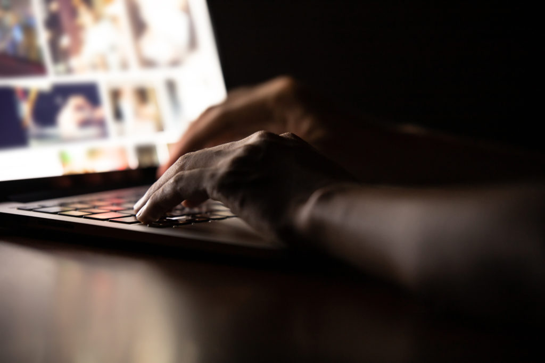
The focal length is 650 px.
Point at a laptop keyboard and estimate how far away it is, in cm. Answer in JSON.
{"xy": [127, 213], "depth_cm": 40.9}
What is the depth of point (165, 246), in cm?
34.1
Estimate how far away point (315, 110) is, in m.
0.60
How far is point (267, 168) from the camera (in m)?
0.35
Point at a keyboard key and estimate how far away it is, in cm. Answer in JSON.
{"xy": [106, 216], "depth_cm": 39.2}
